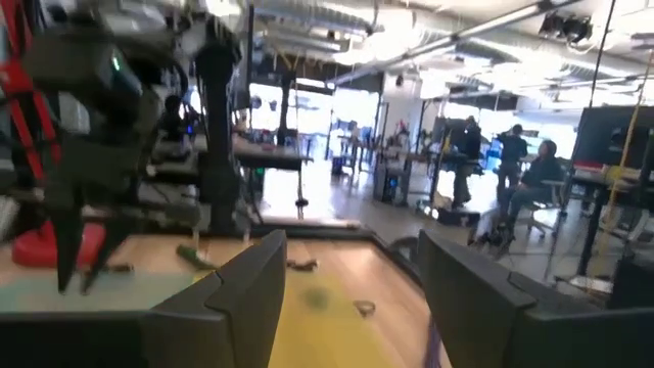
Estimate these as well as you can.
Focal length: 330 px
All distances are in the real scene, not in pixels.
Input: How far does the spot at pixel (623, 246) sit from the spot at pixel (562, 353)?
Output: About 435cm.
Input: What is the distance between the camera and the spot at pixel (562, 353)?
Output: About 5cm.
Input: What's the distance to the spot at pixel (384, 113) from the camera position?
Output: About 542cm.
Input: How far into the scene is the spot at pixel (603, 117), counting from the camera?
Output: About 241cm.
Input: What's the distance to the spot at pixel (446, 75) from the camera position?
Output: About 546cm.
